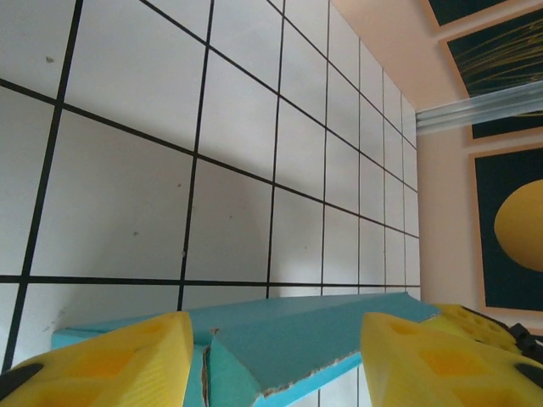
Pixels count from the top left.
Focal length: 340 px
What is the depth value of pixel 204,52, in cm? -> About 28.6 centimeters
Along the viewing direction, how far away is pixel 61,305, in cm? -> About 18.7 centimeters
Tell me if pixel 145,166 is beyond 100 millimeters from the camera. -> Yes
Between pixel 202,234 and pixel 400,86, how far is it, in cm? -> About 58.4 centimeters
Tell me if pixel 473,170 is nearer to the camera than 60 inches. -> Yes
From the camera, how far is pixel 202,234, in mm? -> About 268 millimeters
